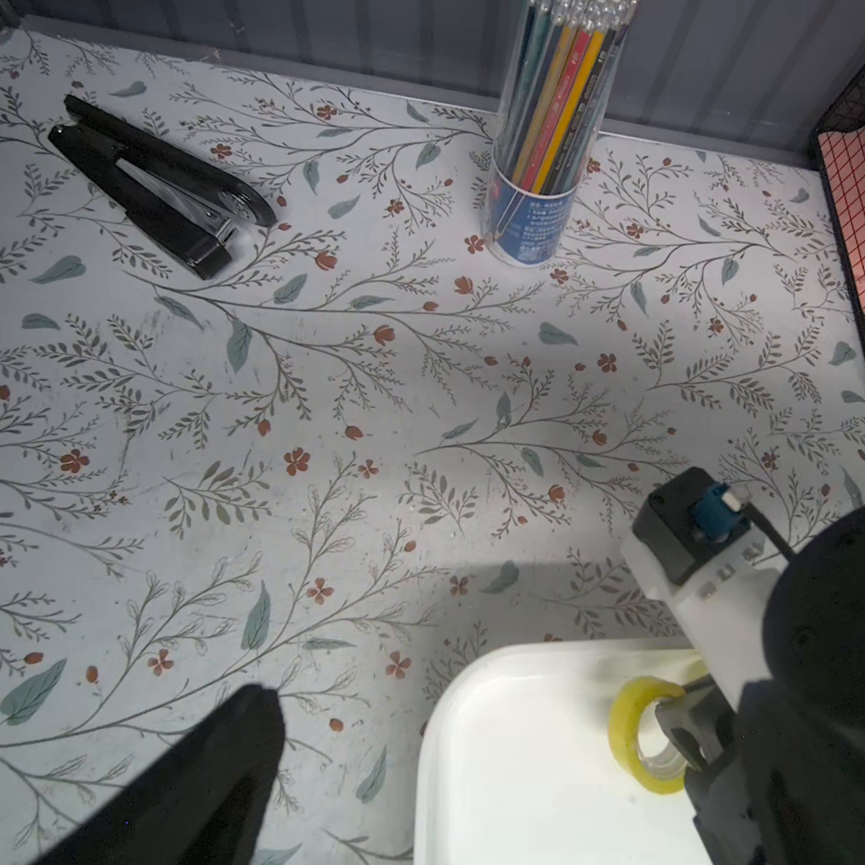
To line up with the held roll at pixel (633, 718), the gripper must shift right.
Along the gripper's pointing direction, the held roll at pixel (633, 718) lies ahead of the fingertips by 94 mm.
